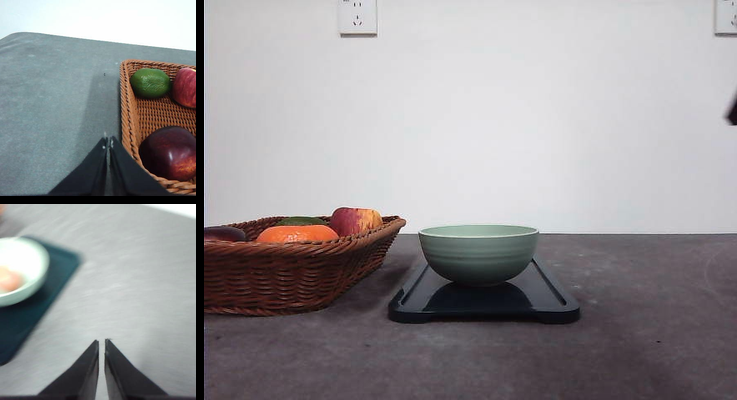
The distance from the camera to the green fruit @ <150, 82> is 33.5cm.
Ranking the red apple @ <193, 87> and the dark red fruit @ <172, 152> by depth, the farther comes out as the red apple.
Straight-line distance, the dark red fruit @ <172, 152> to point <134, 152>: 3.9cm.
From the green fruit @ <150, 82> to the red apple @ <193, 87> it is 7.2cm.
